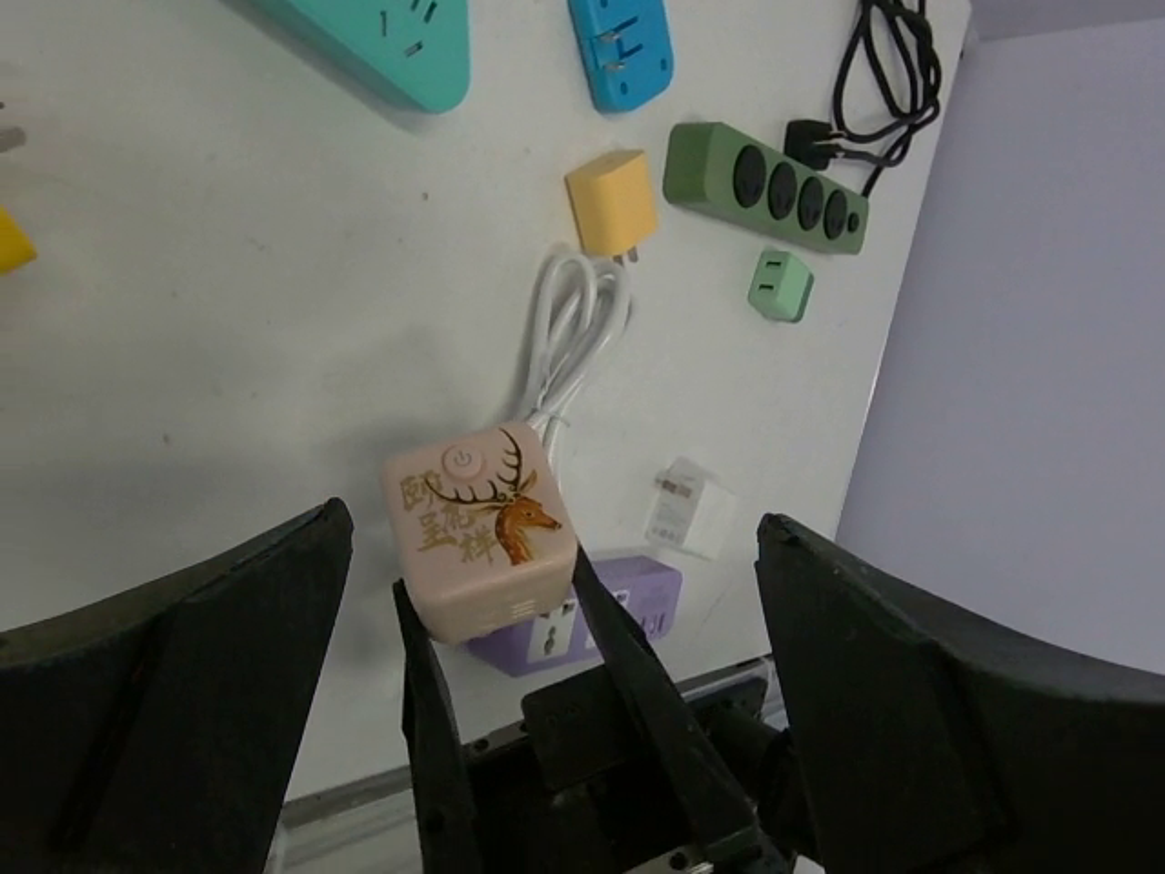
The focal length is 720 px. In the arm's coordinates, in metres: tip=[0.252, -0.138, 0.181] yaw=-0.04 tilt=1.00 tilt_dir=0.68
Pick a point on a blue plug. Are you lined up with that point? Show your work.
Blue plug: at (625, 37)
Spot straight below the gripper: (205, 399)
Offset right in the picture ≈ 0.211 m
Offset up in the picture ≈ 0.152 m
Picture right, in the arm's axes = (cos(yaw), sin(yaw)) = (cos(-0.04), sin(-0.04)) = (0.999, -0.040)
Picture up, in the arm's axes = (-sin(yaw), cos(yaw)) = (0.040, 0.999)
Move = offset right · picture right + offset up · picture up = 0.211 · (0.999, -0.040) + 0.152 · (0.040, 0.999) = (0.217, 0.143) m
Goal = tip + move = (0.252, -0.138) + (0.217, 0.143) = (0.469, 0.005) m
Distance to move = √(0.217² + 0.143²) = 0.260 m
Lined up (within 0.02 m)? 0.260 ≥ 0.02, so no
